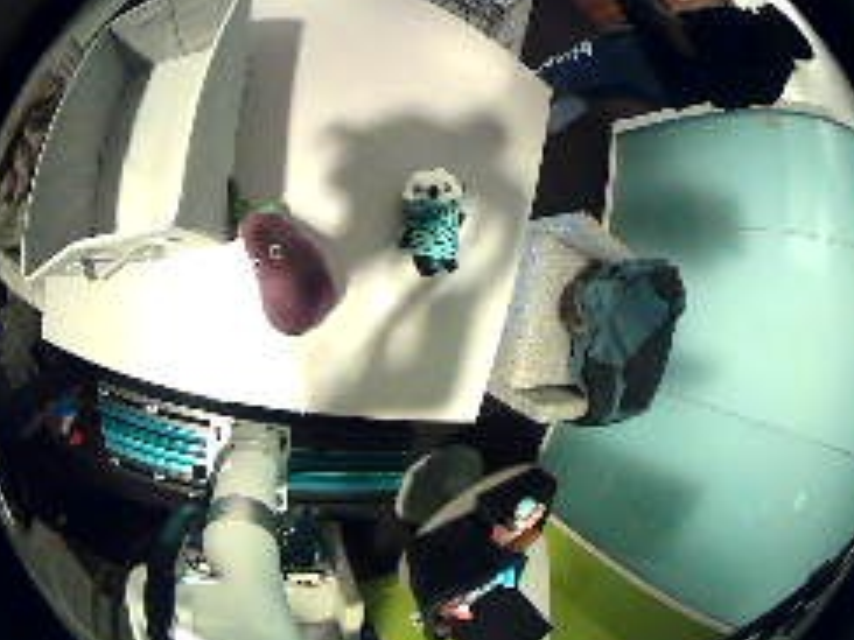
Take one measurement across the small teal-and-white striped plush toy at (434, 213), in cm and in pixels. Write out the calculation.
True size ≈ 14.4 cm
Endpoints: (430, 275), (438, 170)
Apparent size = √((438 − 430)² + (275 − 170)²) = 105 px
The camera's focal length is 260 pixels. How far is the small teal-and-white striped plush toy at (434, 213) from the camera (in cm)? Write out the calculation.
Distance from the camera = focal length × true size / apparent size = 260 × 14.4 / 105 = 35.7 cm
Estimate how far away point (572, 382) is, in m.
1.19
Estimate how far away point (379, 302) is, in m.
0.37
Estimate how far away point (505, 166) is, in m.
0.44
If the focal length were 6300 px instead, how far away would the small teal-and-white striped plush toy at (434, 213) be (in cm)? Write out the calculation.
Distance from the camera = focal length × true size / apparent size = 6300 × 14.4 / 105 = 864.0 cm
